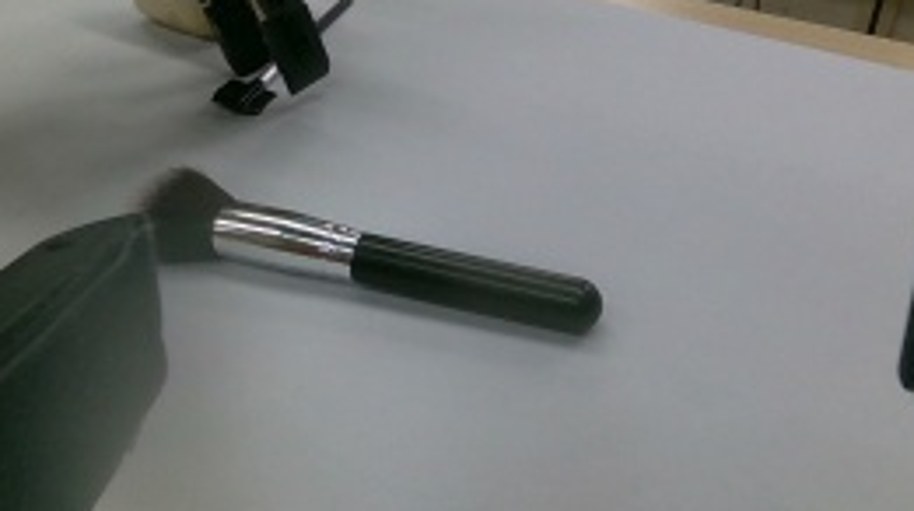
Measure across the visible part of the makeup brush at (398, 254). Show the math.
Physical size: about 15.5 cm
Edge pixels: (143, 208), (598, 291)
Size in pixels = sqrt((598 - 143)^2 + (291 - 208)^2) = 463 px
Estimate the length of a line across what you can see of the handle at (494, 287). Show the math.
Physical size: about 7.8 cm
Edge pixels: (356, 257), (595, 310)
Size in pixels = sqrt((595 - 356)^2 + (310 - 257)^2) = 245 px
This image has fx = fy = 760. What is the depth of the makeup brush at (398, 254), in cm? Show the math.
Distance from the camera = focal length * physical size / size in pixels = 760 * 15.5 / 463 = 25.4 cm
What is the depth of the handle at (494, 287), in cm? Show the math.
Distance from the camera = focal length * physical size / size in pixels = 760 * 7.8 / 245 = 24.2 cm
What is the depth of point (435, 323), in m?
0.24
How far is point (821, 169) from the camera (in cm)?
31.6
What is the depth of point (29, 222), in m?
0.29
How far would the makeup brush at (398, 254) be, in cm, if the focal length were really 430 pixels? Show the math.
Distance from the camera = focal length * physical size / size in pixels = 430 * 15.5 / 463 = 14.4 cm
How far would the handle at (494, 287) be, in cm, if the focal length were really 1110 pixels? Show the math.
Distance from the camera = focal length * physical size / size in pixels = 1110 * 7.8 / 245 = 35.3 cm
